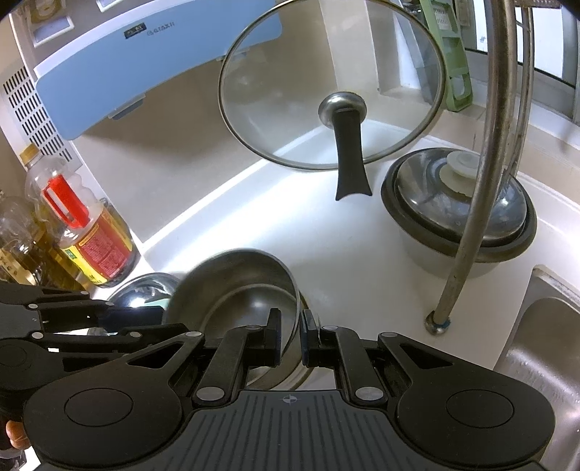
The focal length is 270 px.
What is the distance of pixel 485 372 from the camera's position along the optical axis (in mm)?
56

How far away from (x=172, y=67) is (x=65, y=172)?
0.254 metres

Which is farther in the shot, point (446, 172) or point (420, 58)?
point (420, 58)

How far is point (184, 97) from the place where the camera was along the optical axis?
0.320m

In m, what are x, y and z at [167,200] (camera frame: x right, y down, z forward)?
(-0.180, -0.077, 0.383)

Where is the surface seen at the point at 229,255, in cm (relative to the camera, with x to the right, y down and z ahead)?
(-4.1, 0.3, 19.5)

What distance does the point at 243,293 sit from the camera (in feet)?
0.690

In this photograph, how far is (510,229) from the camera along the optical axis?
208mm

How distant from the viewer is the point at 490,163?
0.375ft

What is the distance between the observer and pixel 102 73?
0.183m

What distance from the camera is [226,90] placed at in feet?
1.036

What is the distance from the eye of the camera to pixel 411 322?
274mm

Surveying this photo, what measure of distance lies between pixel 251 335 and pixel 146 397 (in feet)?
0.162

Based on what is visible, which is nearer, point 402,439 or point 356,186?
point 402,439

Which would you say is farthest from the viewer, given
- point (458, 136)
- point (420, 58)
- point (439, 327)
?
point (458, 136)

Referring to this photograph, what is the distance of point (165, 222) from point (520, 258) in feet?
1.738

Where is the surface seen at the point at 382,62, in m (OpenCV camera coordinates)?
(0.174, -0.342, 0.387)

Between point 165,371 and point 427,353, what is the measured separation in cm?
7.7

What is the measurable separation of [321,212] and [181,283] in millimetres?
279

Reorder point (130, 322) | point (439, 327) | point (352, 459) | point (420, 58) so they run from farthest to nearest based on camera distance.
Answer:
point (420, 58)
point (439, 327)
point (130, 322)
point (352, 459)

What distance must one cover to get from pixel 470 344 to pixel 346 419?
27.3cm

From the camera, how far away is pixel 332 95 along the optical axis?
303 mm

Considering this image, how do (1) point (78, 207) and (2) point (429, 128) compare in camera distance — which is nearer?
(1) point (78, 207)
